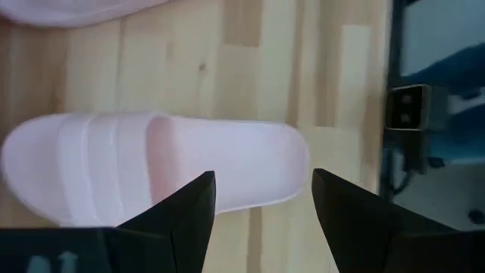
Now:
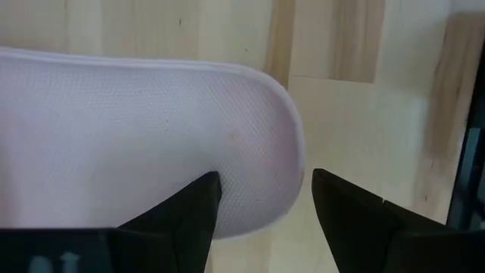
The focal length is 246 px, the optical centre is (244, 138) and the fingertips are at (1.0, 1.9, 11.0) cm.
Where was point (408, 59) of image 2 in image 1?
[348, 117]
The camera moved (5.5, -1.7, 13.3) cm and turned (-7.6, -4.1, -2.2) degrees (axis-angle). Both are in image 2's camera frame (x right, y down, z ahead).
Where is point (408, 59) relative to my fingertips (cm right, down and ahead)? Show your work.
Same point in image 1: (348, 117)
Lens distortion: small
With the camera's turn undone = (348, 117) rotated by (7.6, 4.1, 2.2) degrees = (373, 87)
Shift in x = 373 - 408 = -35 px
Pixels from centre = 373 - 244 = 129 px
Depth = (focal length × move right - pixels from centre × move ahead) / shift = (246 × 5.5 - 129 × 13.3) / (-35) = (1353 - 1715.7) / (-35) = -362.7 / (-35) = 10.4 cm
Right of the camera ≈ 7.1 cm
Down from the camera ≈ -3.4 cm
Offset = (right, down, depth) - fingertips = (7.1, -3.4, 10.4) - (1.0, 1.9, 11.0) = (6.1, -5.3, -0.6) cm
Between the fingers? no
